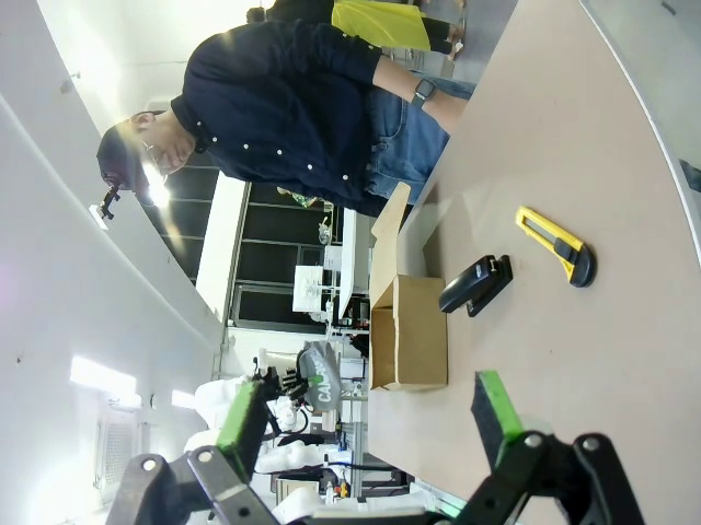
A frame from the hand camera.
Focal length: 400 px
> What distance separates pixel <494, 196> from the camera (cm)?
about 49.6cm
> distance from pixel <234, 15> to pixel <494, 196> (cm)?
about 387.9cm
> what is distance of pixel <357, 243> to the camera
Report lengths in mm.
about 2147mm
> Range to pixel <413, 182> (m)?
about 0.918m
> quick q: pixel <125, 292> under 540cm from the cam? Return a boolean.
true
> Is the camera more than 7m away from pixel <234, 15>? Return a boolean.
false
